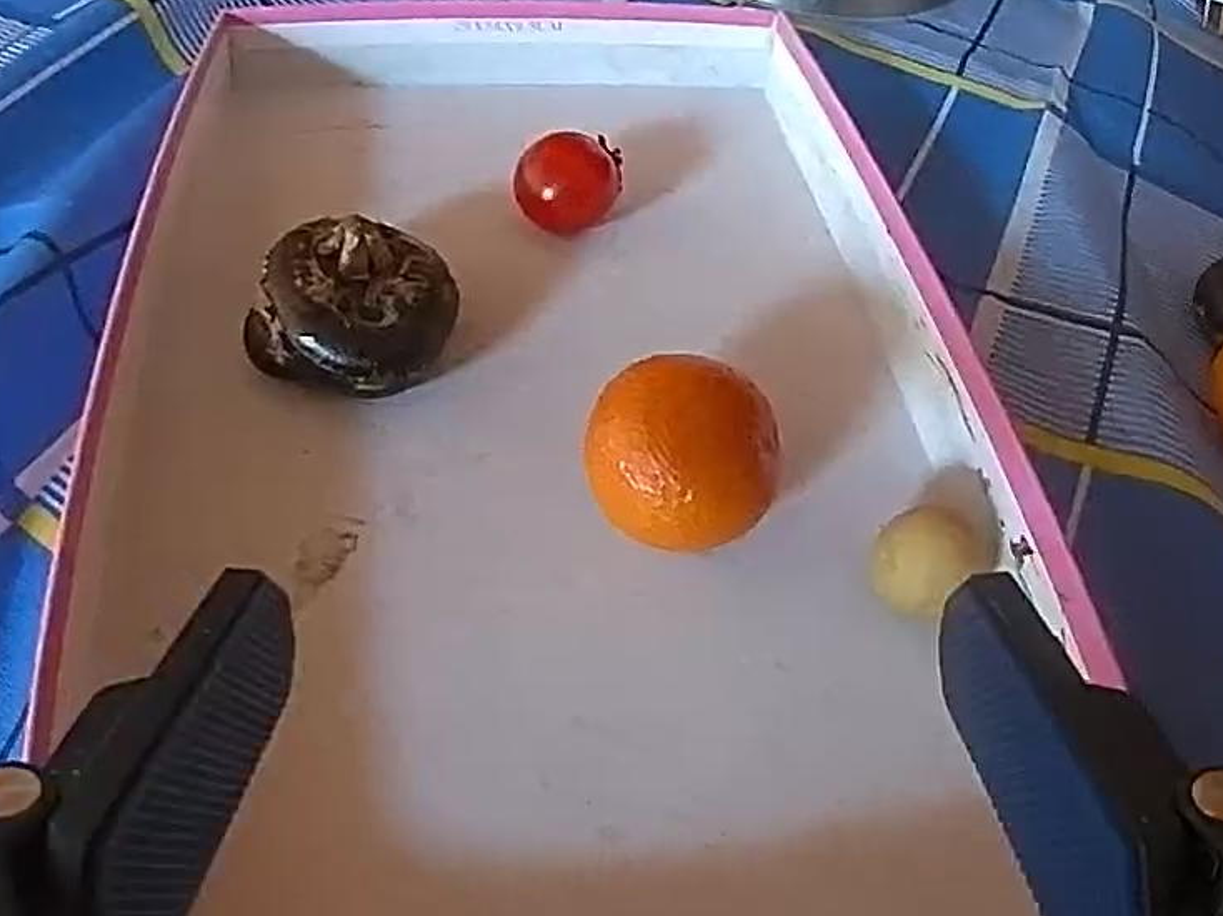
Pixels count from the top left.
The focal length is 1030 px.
proximity winner the cherry tomato near (x=564, y=177) vs the pink-rimmed tray - The pink-rimmed tray
true width of the cherry tomato near (x=564, y=177) - 1.1 inches
the pink-rimmed tray near (x=602, y=831) → the cherry tomato near (x=564, y=177) length - 6.5 inches
